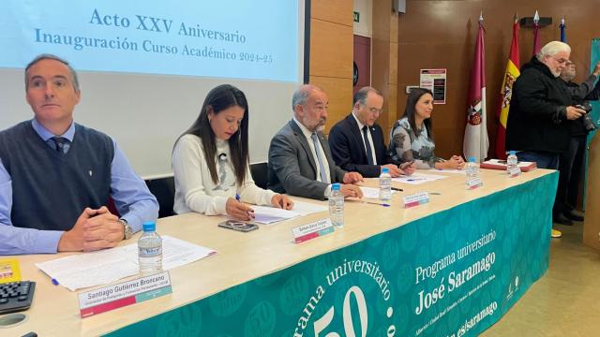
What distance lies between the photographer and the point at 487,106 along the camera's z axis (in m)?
5.45

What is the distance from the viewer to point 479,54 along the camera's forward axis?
5.21m

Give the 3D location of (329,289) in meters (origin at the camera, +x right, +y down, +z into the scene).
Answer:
(0.09, 0.37, 1.44)

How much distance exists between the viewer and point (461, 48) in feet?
17.8

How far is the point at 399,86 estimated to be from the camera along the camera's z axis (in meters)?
5.61

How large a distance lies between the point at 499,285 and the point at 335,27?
2.74 metres

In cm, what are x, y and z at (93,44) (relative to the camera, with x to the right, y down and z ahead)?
(-107, -64, 242)

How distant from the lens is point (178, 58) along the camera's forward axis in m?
2.81

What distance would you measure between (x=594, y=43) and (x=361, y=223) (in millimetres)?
4625

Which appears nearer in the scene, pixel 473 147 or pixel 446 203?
pixel 446 203

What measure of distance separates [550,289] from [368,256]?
1959 millimetres

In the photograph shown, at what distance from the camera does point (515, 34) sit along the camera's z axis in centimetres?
512

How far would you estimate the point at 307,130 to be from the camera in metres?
2.63

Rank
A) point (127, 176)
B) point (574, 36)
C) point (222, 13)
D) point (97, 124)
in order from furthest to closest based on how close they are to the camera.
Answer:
point (574, 36)
point (222, 13)
point (97, 124)
point (127, 176)

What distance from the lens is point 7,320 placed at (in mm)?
959

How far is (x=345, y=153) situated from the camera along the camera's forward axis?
3.18 meters

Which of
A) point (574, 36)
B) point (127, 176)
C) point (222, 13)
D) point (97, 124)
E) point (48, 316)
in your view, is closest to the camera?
point (48, 316)

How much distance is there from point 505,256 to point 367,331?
1310 mm

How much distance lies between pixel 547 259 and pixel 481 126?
92.4 inches

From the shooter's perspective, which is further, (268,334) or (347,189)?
(347,189)

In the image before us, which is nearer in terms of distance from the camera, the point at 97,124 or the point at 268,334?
the point at 268,334

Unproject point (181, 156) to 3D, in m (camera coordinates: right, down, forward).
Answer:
(-0.53, -0.05, 2.08)

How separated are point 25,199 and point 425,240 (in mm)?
1483
